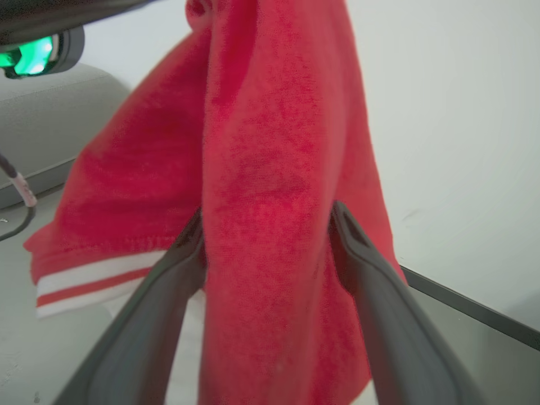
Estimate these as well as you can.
<question>between pixel (429, 85) and pixel (408, 219) which is further from camera</question>
<answer>Pixel (408, 219)</answer>
<question>between pixel (517, 315) and pixel (413, 59) which is further from camera</question>
<answer>Pixel (517, 315)</answer>
<question>between pixel (396, 76) and pixel (459, 34) which is further from camera</question>
<answer>Pixel (396, 76)</answer>
<question>What's the camera's distance to pixel (454, 106)?</question>
<answer>0.426 meters</answer>
<question>Judging from the image, how far is pixel (517, 315) from pixel (408, 219)?</question>
<answer>0.256 meters</answer>
<question>How far from pixel (413, 59) is pixel (454, 106)?</question>
<answer>0.094 meters</answer>
<question>Please compute the straight-line distance between pixel (396, 76) and pixel (459, 34).</question>
<answer>0.095 meters</answer>
